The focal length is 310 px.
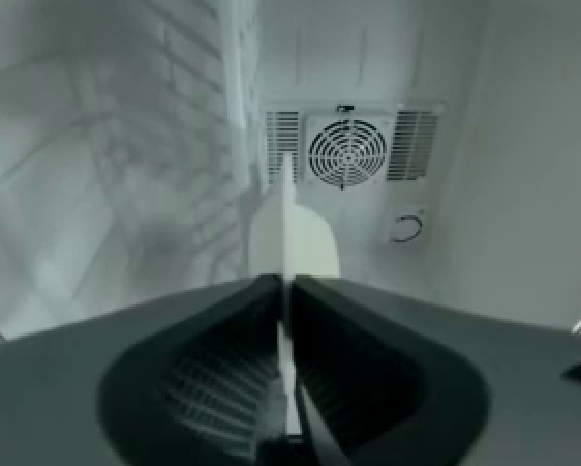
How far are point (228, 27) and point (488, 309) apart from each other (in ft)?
1.140

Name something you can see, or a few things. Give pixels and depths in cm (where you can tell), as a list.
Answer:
- plate (290, 230)
- round fan vent (348, 146): 29.6 cm

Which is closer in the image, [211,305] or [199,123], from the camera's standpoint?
[211,305]

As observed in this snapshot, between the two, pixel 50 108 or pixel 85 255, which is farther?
pixel 85 255

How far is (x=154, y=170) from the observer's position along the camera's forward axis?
321 mm

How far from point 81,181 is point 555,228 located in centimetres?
39.6

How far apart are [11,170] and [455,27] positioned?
0.376 meters

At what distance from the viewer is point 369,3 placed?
204mm

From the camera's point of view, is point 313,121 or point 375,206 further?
point 375,206

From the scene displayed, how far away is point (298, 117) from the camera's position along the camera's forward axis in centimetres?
28.2

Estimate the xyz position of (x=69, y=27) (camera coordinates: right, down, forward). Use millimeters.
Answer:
(-185, -151, 182)

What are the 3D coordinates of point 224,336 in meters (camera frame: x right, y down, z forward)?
(-0.017, 0.028, 0.087)

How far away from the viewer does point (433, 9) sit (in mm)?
208

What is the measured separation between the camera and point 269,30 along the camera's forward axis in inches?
8.67

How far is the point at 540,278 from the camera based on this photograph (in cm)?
23.0

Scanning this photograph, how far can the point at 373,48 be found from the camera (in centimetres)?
23.4

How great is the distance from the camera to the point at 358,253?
0.428 metres

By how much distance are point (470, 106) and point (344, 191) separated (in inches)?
6.47
